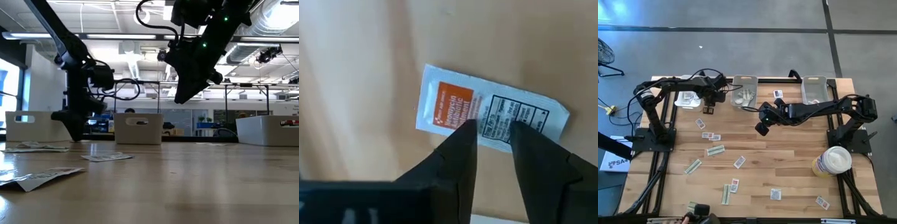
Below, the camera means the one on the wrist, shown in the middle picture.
Question: I want to touch the packet seen at (x=490, y=110). How should I move, in my own frame?
Answer: 0.5cm left, 1.3cm up and 0.5cm back

